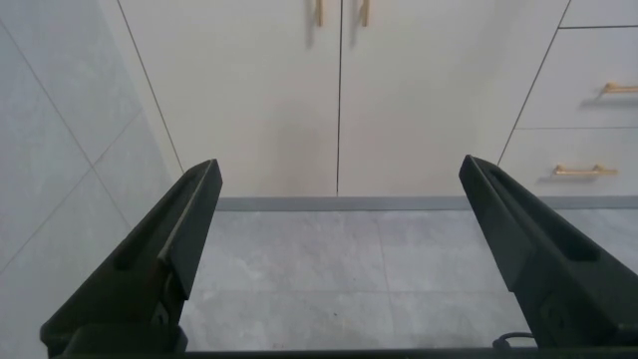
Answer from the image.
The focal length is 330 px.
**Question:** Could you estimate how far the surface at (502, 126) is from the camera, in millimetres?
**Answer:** 770 millimetres.

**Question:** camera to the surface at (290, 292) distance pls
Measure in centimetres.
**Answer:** 82.8 centimetres.

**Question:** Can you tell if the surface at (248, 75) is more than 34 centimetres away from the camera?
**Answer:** Yes.

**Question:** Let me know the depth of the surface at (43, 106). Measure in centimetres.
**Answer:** 45.3 centimetres.

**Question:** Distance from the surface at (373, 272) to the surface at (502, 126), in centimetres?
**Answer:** 49.5 centimetres.

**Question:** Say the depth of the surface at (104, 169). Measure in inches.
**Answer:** 23.1 inches.

